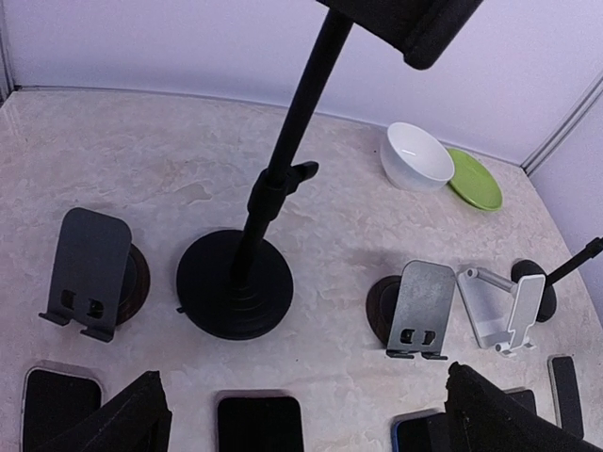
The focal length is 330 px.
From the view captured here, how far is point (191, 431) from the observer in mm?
223

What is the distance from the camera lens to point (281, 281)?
0.318 m

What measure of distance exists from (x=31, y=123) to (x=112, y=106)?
0.410ft

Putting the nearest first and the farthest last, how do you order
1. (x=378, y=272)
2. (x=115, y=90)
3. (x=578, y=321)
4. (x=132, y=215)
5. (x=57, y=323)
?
1. (x=57, y=323)
2. (x=132, y=215)
3. (x=378, y=272)
4. (x=115, y=90)
5. (x=578, y=321)

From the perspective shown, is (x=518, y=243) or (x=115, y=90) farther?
(x=518, y=243)

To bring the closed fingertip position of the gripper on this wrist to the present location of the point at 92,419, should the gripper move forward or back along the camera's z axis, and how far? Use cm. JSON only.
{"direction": "back", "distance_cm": 3.3}

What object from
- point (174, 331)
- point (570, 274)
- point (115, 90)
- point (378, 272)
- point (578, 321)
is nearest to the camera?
point (174, 331)

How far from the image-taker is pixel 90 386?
8.08 inches

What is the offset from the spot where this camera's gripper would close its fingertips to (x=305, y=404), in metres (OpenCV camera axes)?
(0.002, 0.107, 0.173)

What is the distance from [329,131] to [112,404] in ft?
1.630

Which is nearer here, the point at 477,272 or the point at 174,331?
the point at 174,331

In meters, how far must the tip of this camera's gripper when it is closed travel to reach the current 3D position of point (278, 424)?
0.186

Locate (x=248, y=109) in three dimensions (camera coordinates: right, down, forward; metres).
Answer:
(-0.083, -0.178, 0.483)

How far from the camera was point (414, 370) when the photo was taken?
318 millimetres

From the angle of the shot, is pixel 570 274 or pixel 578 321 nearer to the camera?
pixel 578 321

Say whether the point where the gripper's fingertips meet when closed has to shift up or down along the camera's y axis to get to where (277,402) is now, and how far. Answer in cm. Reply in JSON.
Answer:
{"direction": "down", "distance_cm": 9.6}

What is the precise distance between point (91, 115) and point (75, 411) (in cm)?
37.4

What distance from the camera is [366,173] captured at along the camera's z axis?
47.9cm

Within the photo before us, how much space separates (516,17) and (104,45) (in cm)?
68.4

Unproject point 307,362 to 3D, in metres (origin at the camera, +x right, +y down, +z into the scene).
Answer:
(0.005, 0.125, 0.291)

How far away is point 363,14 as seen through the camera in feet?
0.305

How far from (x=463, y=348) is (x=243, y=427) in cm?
27.0

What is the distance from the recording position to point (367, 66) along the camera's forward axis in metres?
0.500

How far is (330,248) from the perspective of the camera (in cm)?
37.8

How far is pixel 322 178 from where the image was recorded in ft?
1.457

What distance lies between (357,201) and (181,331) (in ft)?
0.906

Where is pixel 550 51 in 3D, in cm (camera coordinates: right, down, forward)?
(50.1, -35.4, 47.5)
